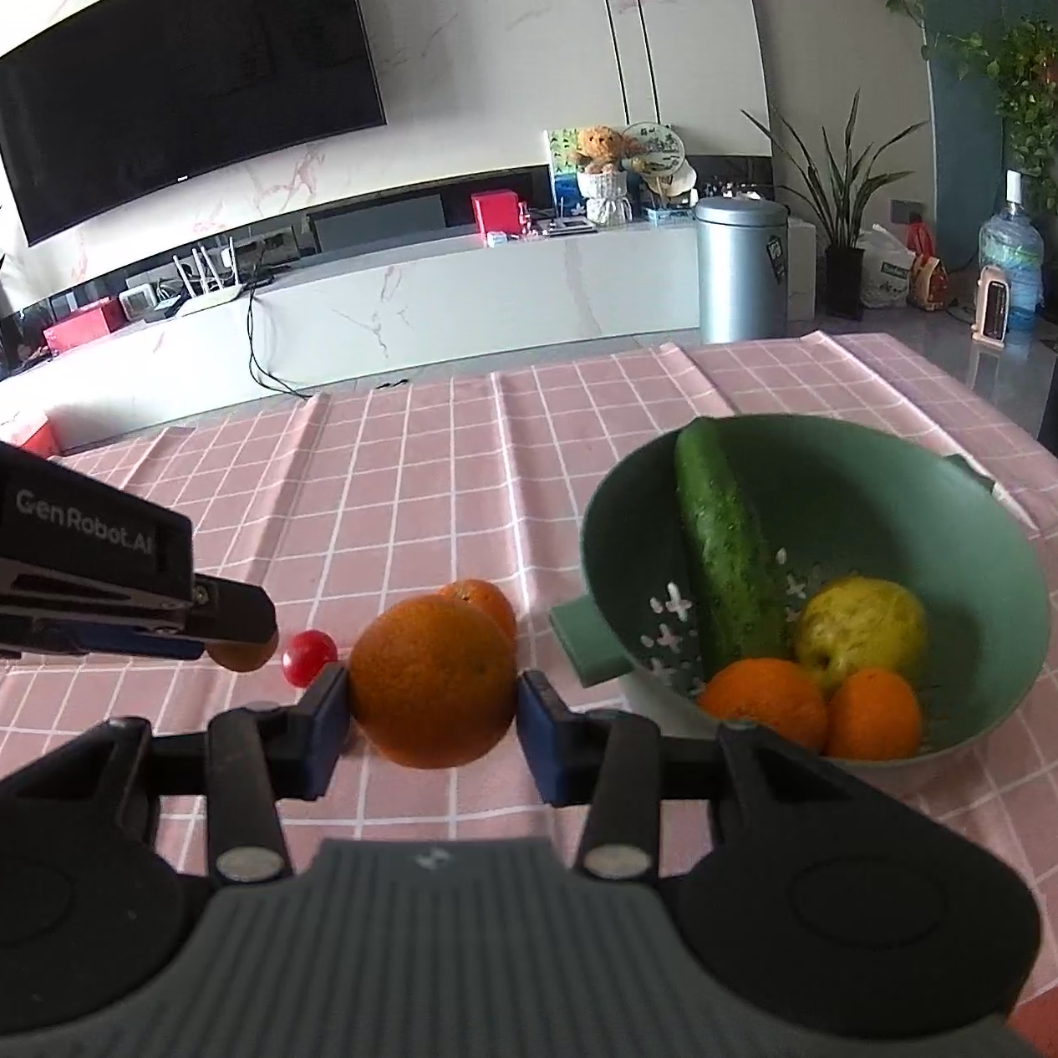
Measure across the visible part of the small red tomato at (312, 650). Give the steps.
Real size ≈ 2.9 cm
Edge pixels: (284, 675), (329, 636)
Size in pixels = √((329 − 284)² + (675 − 636)²) = 60 px
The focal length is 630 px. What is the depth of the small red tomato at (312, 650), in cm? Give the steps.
Distance from the camera = focal length × real size ÷ size in pixels = 630 × 2.9 ÷ 60 = 30.4 cm
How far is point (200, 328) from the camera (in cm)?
160.9
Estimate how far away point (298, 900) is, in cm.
5.0
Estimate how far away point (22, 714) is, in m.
0.310
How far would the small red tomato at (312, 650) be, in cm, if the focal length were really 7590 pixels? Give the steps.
Distance from the camera = focal length × real size ÷ size in pixels = 7590 × 2.9 ÷ 60 = 366.9 cm
